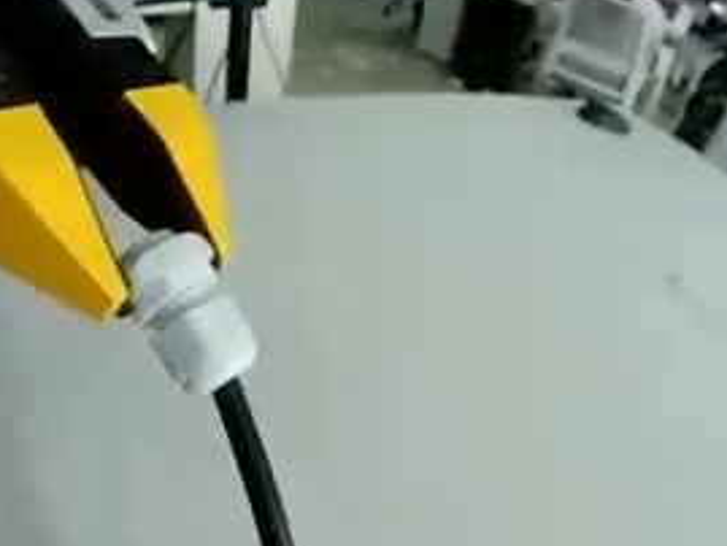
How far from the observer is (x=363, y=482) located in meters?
0.262

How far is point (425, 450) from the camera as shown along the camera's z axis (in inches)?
11.24

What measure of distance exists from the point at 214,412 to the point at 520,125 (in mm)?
657

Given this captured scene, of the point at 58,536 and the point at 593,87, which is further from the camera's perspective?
the point at 593,87

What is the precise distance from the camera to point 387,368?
1.080 feet

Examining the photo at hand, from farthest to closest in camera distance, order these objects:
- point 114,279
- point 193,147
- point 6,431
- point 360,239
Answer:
1. point 360,239
2. point 6,431
3. point 193,147
4. point 114,279

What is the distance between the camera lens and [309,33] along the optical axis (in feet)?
13.297

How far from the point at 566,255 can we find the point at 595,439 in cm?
21.6

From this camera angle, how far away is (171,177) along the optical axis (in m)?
0.124

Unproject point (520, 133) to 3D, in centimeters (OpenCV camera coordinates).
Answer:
(21.9, -19.4, 75.6)

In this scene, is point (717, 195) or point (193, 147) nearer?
point (193, 147)

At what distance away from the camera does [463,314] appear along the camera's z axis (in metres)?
0.387

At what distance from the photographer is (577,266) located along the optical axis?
0.483 metres

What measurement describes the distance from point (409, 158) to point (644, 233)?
0.897 feet

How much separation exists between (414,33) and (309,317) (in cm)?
451.5

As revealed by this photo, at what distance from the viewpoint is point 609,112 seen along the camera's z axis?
93.1 centimetres

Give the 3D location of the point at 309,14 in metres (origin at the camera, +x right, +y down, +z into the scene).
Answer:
(-0.376, -2.154, 4.399)

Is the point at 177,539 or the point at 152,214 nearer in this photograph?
the point at 152,214

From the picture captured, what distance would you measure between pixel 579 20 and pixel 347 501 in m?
2.994

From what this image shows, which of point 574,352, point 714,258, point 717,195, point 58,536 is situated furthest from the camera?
point 717,195

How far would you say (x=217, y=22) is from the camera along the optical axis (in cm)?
180.0

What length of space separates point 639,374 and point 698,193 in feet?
1.819

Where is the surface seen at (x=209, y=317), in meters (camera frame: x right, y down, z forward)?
(-0.029, 0.008, 0.106)
